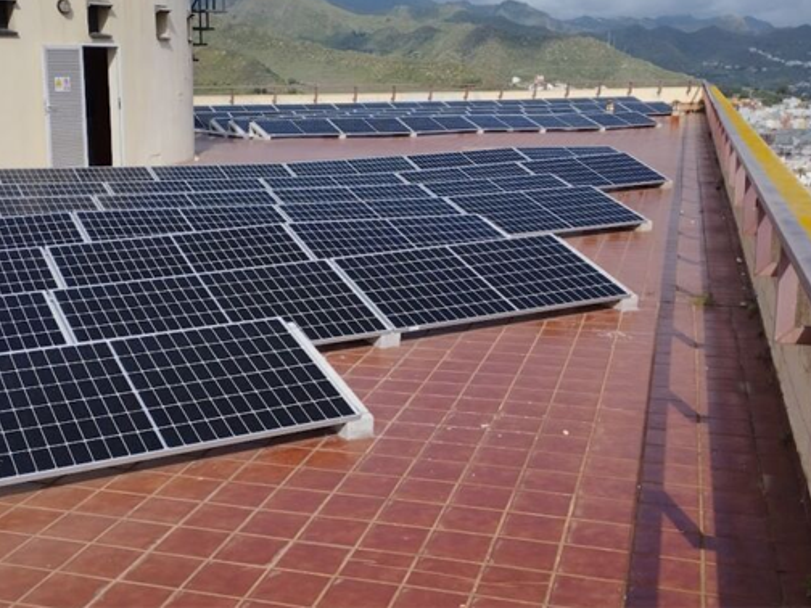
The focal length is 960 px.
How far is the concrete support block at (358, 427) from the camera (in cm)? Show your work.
Edge pixels: (338, 436), (374, 418)
True span ≈ 26.5 cm
Span in the image = sqrt((374 - 338)^2 + (436 - 418)^2) = 40 px
Depth = focal length * true span / span in the image = 960 * 26.5 / 40 = 636.0 cm
